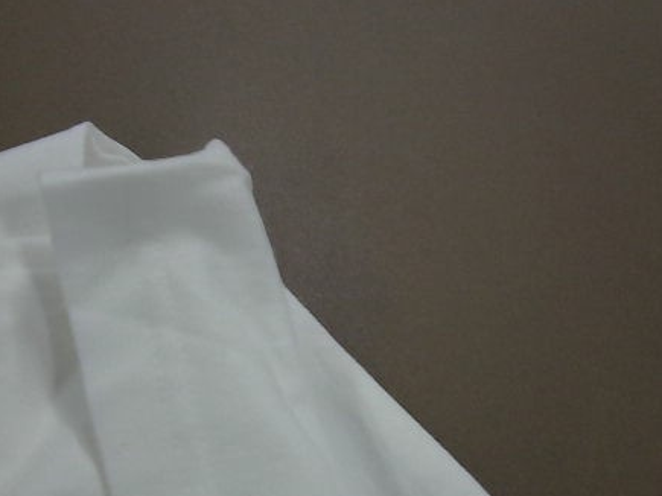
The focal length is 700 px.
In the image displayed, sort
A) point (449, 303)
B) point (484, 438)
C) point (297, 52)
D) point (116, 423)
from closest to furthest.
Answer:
point (116, 423), point (484, 438), point (449, 303), point (297, 52)

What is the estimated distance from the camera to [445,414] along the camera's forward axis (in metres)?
0.195

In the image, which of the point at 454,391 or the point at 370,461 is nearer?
the point at 370,461

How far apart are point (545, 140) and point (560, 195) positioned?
0.083ft

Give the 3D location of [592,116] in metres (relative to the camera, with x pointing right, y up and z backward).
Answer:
(0.102, 0.051, -0.279)

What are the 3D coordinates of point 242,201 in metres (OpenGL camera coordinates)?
(-0.025, 0.013, -0.199)

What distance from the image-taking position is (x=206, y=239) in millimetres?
195

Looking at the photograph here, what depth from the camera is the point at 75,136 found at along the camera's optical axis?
209mm

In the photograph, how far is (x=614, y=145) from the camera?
273mm

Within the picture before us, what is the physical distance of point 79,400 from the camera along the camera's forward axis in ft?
0.550

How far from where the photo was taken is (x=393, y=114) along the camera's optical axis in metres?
0.256

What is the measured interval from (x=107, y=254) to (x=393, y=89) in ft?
0.420

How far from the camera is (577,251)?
23.9 cm

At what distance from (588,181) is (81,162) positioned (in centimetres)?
17.4

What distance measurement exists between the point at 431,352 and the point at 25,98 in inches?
5.91

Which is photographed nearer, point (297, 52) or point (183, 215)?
point (183, 215)

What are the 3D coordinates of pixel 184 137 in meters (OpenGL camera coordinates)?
(-0.047, 0.036, -0.230)

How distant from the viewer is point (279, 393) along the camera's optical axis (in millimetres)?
176

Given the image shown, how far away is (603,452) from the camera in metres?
0.199

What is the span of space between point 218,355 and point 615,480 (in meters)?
0.116

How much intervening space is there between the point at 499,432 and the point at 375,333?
0.145ft

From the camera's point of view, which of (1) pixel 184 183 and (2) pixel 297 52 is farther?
(2) pixel 297 52

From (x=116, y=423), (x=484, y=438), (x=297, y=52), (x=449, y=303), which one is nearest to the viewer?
(x=116, y=423)
